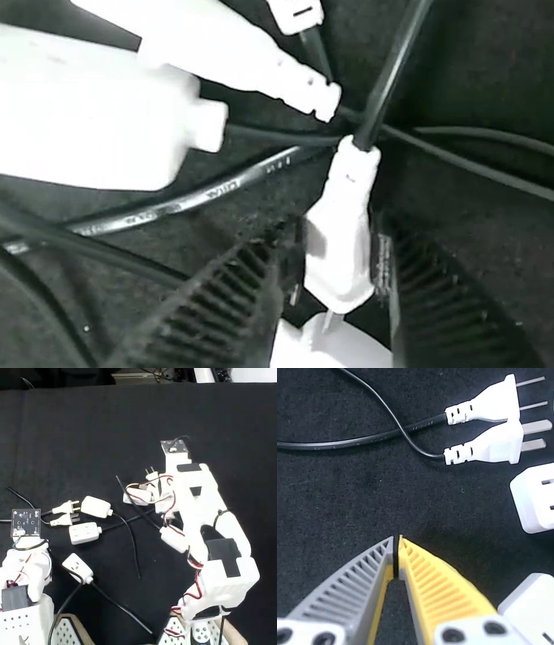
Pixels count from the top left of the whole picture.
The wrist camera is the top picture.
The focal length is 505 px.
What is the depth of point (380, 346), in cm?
13.5
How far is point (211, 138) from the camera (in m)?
0.105
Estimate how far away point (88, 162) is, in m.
0.100
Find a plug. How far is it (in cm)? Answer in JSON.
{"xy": [348, 196], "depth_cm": 11.2}
